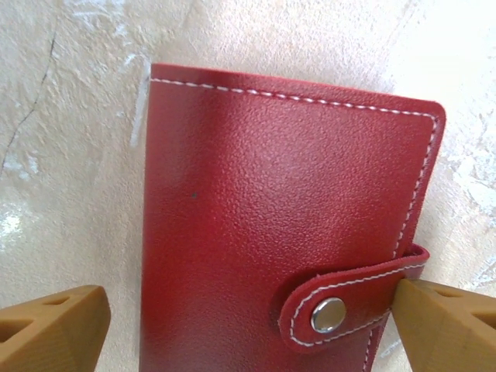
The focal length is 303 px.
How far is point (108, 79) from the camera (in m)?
0.09
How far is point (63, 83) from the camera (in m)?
0.09
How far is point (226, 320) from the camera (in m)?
0.08
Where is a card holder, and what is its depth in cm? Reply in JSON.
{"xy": [287, 209], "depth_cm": 7.0}
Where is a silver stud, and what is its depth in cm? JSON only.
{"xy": [328, 314], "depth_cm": 7.5}
